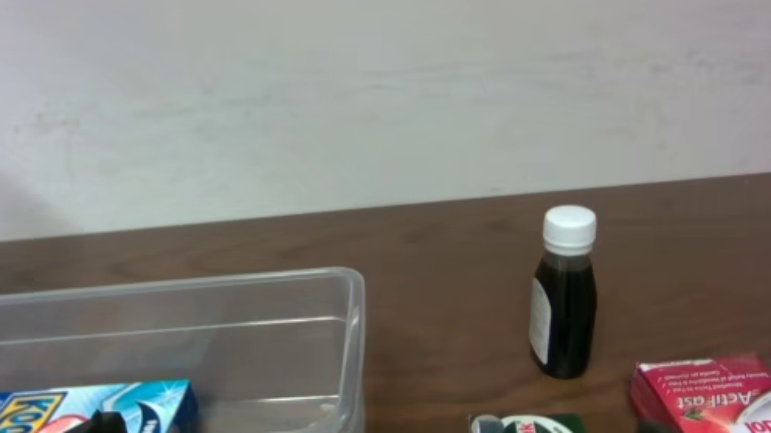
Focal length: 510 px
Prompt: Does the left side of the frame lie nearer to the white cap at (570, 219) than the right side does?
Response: No

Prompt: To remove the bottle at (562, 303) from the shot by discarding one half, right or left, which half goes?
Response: Right

